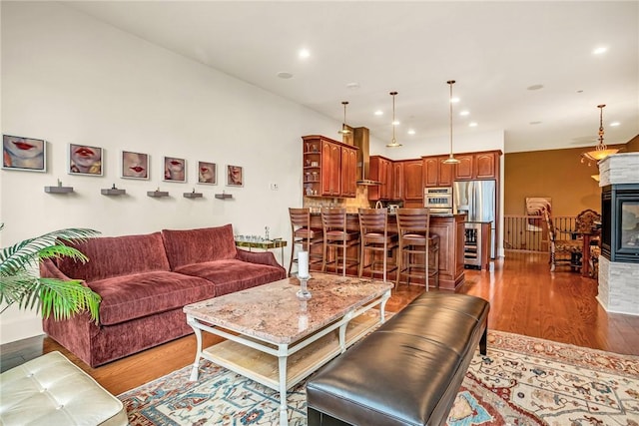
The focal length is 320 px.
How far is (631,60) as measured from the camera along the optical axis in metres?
3.98

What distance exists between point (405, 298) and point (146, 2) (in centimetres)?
409

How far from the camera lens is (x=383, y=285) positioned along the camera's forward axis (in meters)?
2.74

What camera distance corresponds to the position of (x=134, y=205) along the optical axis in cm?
349

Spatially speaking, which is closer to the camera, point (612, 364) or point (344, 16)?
point (612, 364)

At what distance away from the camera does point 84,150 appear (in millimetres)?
3084

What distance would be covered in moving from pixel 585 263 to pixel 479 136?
12.2ft

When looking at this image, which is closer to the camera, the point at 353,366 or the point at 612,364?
the point at 353,366

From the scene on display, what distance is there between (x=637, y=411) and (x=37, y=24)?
5.13 meters

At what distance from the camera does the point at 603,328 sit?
117 inches

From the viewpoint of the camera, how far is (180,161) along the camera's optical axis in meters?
3.92

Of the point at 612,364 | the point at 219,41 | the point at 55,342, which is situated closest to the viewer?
the point at 612,364

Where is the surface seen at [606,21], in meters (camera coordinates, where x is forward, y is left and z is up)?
(3.18, -2.84, 1.90)

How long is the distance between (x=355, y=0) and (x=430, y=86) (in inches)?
94.6

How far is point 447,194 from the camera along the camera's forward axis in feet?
25.6

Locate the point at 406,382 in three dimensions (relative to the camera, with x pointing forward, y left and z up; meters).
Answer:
(1.19, -0.32, -0.63)

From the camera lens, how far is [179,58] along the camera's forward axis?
3936 millimetres

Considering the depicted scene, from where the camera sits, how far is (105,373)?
218 cm

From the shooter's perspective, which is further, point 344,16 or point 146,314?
point 344,16

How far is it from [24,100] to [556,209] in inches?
475

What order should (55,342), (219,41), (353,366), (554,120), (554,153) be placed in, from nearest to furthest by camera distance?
(353,366)
(55,342)
(219,41)
(554,120)
(554,153)

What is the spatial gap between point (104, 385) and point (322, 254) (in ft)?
12.0

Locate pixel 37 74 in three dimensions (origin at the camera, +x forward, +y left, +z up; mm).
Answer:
(2811, 2470, 1215)
